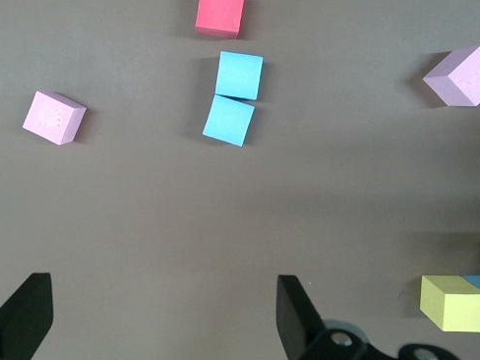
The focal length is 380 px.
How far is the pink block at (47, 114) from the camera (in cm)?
54.5
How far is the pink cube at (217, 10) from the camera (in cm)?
53.5
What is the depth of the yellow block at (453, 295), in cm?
58.7
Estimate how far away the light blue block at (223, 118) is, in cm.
54.7
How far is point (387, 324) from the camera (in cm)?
64.0
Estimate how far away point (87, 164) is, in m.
0.632
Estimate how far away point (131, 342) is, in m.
0.671
